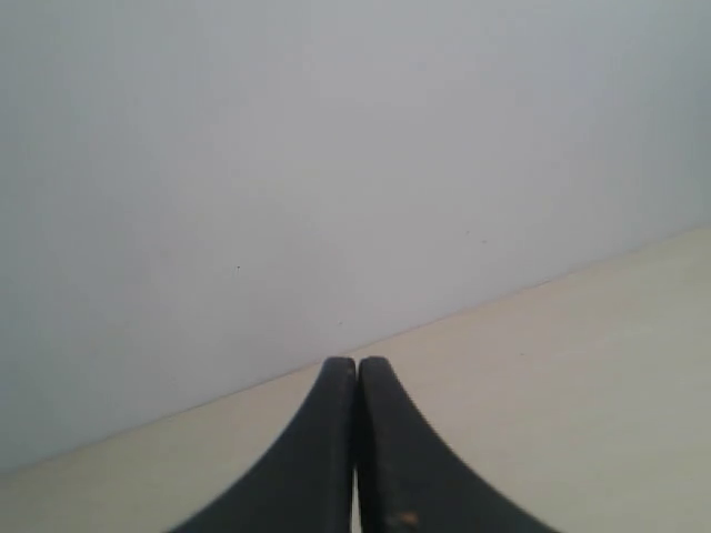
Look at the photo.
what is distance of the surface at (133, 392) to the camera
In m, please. about 0.707 m
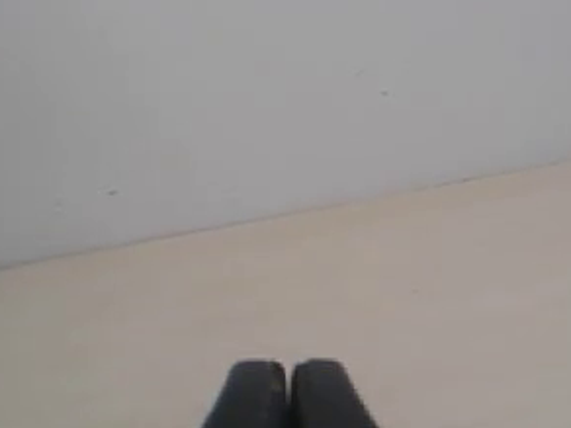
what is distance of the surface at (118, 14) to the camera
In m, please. about 0.608 m
